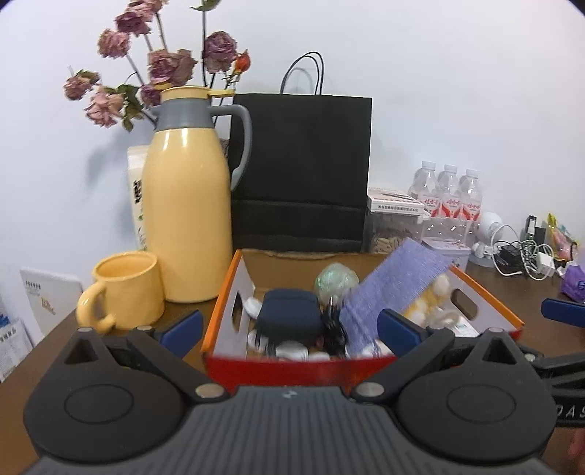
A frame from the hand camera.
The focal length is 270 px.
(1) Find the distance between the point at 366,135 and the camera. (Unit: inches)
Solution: 16.9
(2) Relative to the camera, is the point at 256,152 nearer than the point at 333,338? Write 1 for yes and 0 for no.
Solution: 0
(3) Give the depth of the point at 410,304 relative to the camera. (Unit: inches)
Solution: 9.6
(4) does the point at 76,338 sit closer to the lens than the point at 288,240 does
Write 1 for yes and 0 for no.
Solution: 1
